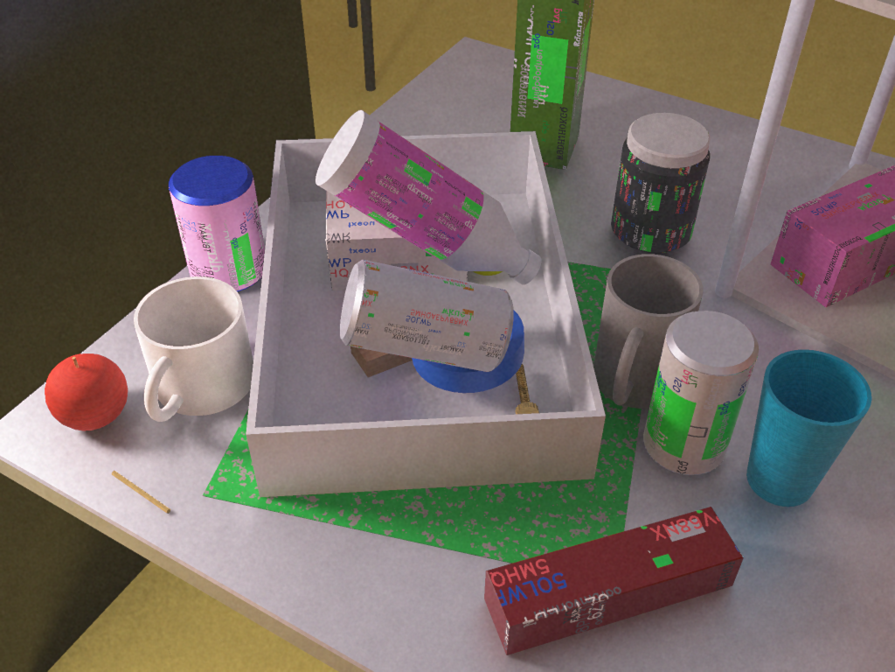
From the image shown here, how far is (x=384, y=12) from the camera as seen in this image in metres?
3.002

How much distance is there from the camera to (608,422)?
2.610 ft

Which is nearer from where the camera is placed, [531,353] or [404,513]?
[404,513]

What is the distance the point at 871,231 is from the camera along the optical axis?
85.9 cm

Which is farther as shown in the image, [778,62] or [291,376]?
[291,376]

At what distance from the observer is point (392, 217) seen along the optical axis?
77.8 centimetres

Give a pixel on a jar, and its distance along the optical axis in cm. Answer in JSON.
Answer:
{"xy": [660, 182], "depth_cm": 89.0}

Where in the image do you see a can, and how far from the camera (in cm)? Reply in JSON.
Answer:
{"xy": [426, 317], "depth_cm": 70.7}

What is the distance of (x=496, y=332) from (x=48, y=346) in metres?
0.725

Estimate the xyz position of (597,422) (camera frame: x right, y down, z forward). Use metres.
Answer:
(0.110, 0.063, 0.706)

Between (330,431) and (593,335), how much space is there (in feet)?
0.942

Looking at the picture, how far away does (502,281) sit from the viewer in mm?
917

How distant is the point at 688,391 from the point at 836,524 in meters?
0.161

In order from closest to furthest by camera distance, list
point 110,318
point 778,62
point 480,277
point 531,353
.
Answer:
1. point 778,62
2. point 531,353
3. point 480,277
4. point 110,318

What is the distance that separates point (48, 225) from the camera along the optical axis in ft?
3.727

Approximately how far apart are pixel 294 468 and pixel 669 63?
7.770 feet

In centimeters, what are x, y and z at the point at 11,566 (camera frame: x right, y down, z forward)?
(-58.7, 31.0, 129.6)

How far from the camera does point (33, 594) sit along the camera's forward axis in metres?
1.357

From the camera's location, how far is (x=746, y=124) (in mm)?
1123
